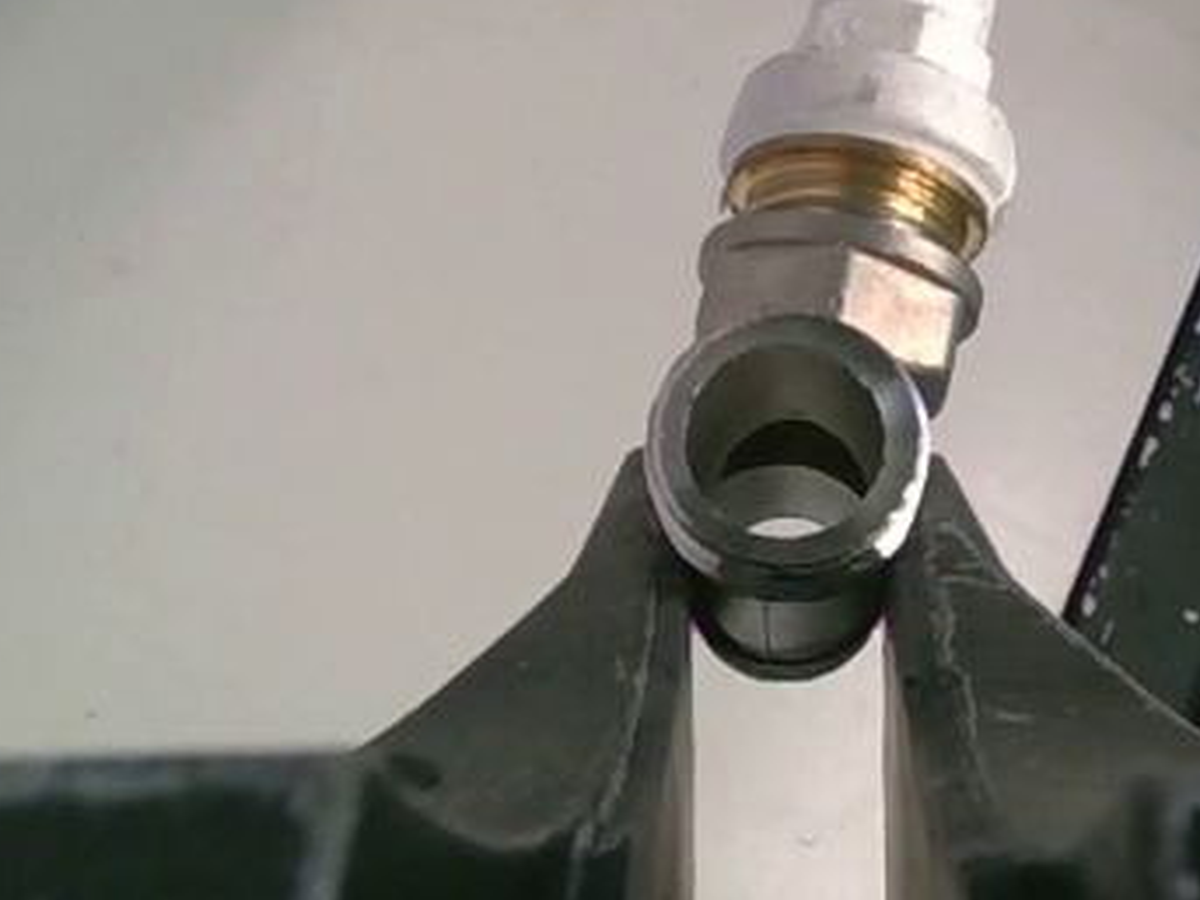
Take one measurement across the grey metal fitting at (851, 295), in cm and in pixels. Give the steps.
Physical size ~ 2.4 cm
Edge pixels: (701, 249), (969, 331)
Size in pixels = sqrt((969 - 701)**2 + (331 - 249)**2) = 280 px
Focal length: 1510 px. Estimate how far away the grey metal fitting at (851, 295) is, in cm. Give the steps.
Depth = focal length * physical size / size in pixels = 1510 * 2.4 / 280 = 12.9 cm
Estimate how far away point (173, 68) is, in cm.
38.5
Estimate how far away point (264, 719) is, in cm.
34.3
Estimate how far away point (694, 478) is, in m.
0.11
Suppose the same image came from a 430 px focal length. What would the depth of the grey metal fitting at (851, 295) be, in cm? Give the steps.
Depth = focal length * physical size / size in pixels = 430 * 2.4 / 280 = 3.7 cm
